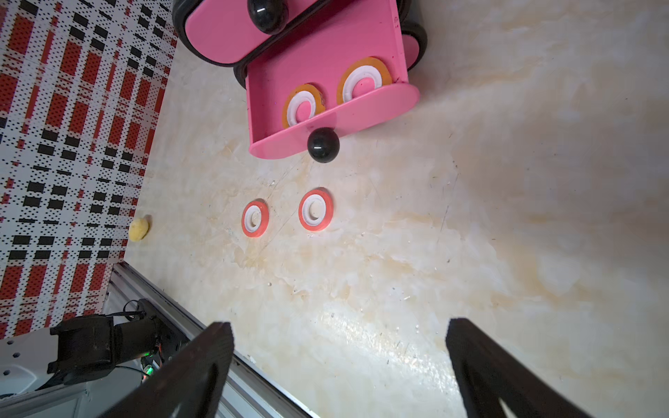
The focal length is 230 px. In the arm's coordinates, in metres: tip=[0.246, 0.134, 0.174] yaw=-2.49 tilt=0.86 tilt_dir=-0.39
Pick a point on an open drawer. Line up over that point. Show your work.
Open drawer: at (364, 115)
Where the gripper would land: (421, 298)
Error right in the image: about -0.018 m
Error up in the image: about 0.147 m
Image right, in the arm's axes = (cos(yaw), sin(yaw)) = (cos(-2.49), sin(-2.49)) = (-0.795, -0.606)
Image up, in the arm's axes = (-sin(yaw), cos(yaw)) = (0.606, -0.795)
Move = error right * image right + error up * image up = -0.018 * (-0.795, -0.606) + 0.147 * (0.606, -0.795) = (0.103, -0.106) m
Goal = tip + move = (0.246, 0.134) + (0.103, -0.106) = (0.349, 0.028) m
Distance to move = sqrt(0.103^2 + (-0.106)^2) = 0.148 m
Already lined up (within 0.02 m)? 0.148 >= 0.02, so no
